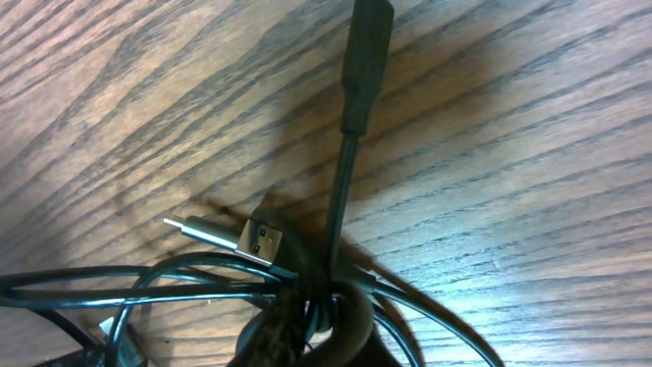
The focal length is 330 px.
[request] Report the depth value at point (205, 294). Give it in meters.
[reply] It's roughly 0.115 meters from the lens.
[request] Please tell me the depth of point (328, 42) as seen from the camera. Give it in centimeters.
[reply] That's 9.6 centimeters.
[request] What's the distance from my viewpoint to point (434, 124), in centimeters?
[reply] Somewhere near 9.8 centimeters.
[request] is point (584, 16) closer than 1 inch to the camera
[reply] nope
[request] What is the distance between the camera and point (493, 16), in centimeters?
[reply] That's 8.5 centimeters.
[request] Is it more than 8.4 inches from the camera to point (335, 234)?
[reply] nope
